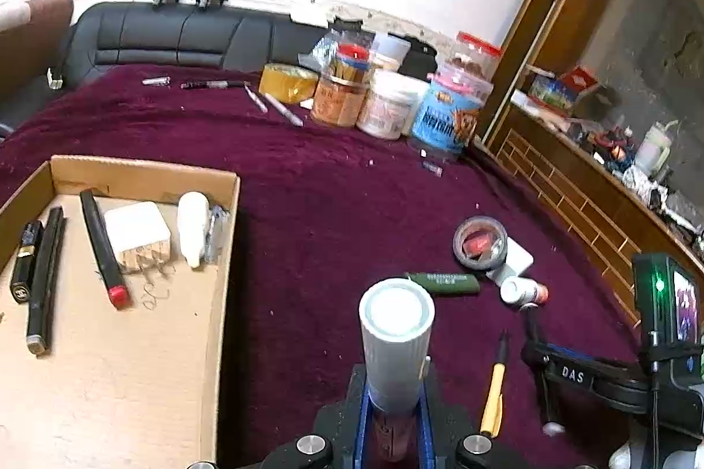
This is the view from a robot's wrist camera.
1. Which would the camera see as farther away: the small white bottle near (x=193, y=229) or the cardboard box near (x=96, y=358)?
small white bottle
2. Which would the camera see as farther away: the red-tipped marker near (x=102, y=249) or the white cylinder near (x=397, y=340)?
red-tipped marker
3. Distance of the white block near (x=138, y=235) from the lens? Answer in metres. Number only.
0.21
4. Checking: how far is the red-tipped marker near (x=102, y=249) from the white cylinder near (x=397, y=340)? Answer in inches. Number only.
9
